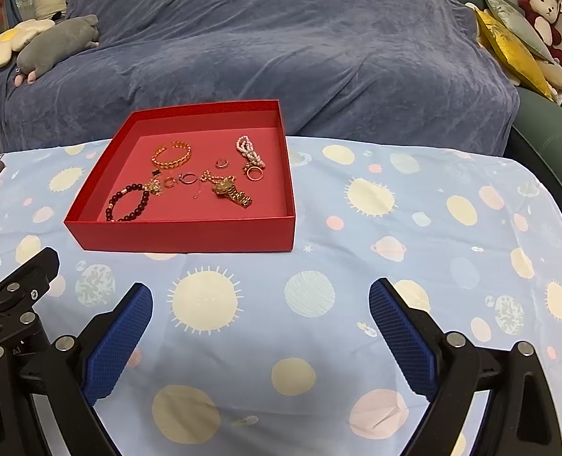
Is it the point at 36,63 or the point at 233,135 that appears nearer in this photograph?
the point at 233,135

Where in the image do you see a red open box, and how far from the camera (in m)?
(185, 232), 0.250 m

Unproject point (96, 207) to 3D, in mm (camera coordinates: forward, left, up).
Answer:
(295, 226, 21)

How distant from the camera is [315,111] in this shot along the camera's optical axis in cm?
77.0

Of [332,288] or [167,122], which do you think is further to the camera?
[167,122]

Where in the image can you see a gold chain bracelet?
[172,155]

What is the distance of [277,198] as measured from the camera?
0.327 meters

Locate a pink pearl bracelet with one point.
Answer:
(250, 149)

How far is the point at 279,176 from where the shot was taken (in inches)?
13.88

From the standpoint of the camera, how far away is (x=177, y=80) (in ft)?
2.331

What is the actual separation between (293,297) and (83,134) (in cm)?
96.7

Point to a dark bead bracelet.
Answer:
[127,205]

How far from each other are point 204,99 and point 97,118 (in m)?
0.396

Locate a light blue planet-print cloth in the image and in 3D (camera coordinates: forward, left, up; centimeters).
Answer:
(396, 234), at (30.2, -13.1, -1.0)

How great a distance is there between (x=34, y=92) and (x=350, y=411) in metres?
1.277

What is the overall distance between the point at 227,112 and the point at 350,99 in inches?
19.49

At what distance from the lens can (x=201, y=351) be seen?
214 millimetres

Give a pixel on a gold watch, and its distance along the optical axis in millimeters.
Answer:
(233, 191), 322 millimeters

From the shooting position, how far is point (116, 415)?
0.165 m

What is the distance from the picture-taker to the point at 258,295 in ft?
0.828

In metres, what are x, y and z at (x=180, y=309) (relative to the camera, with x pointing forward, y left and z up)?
(0.238, 0.089, -0.075)

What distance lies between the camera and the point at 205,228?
24.7 cm

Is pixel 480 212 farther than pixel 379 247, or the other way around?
pixel 480 212
